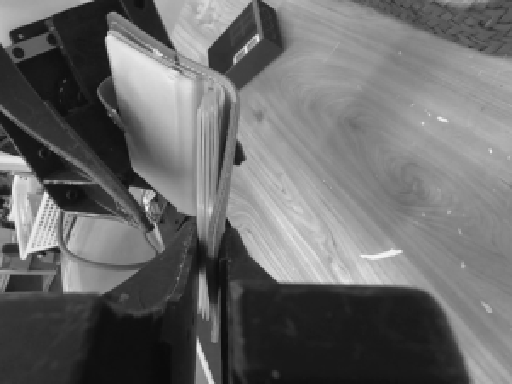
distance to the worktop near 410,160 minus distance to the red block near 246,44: -14.7 cm
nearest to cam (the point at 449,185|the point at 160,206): The point at 449,185
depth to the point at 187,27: 57.9 cm
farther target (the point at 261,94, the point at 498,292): The point at 261,94
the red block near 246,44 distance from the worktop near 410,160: 24.7 cm
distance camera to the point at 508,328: 20.8 cm
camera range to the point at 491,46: 22.4 cm
